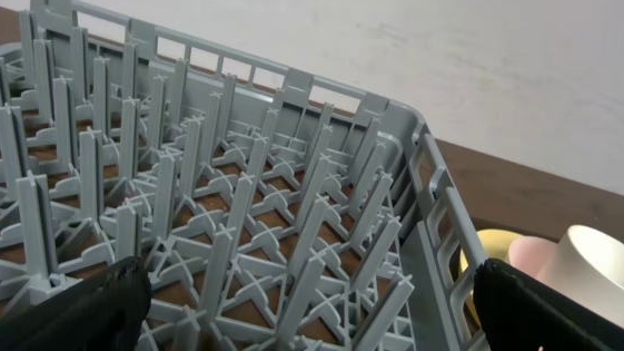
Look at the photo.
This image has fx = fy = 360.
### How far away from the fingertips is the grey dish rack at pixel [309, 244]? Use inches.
7.1 in

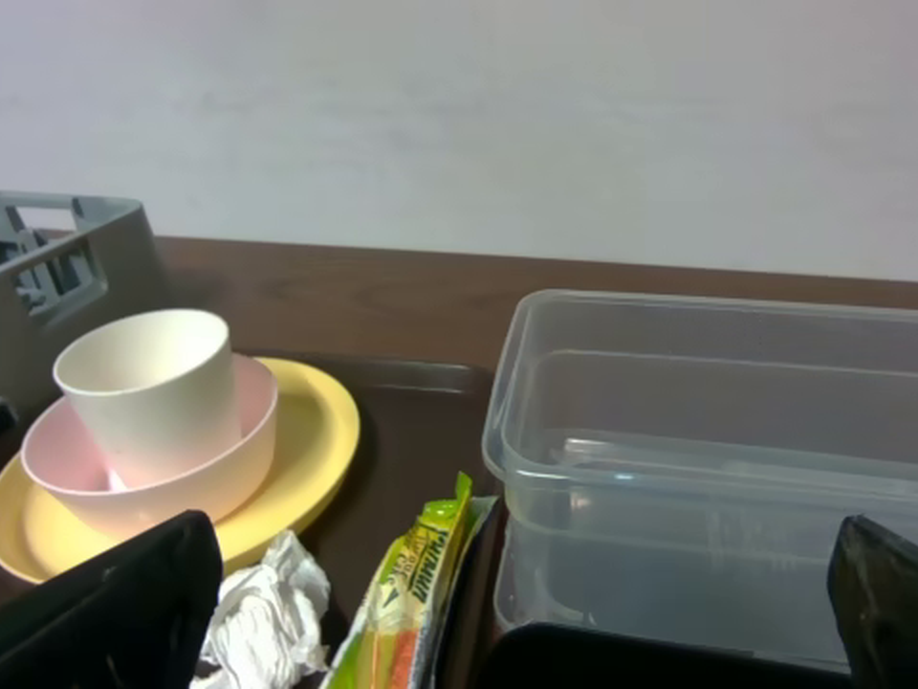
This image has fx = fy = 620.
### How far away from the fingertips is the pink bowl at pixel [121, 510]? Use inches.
10.5 in

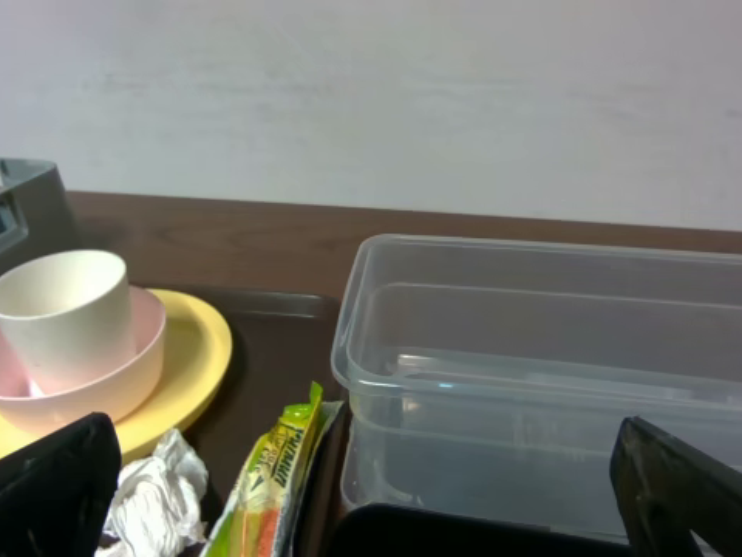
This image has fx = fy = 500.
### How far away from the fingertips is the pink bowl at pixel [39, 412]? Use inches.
10.5 in

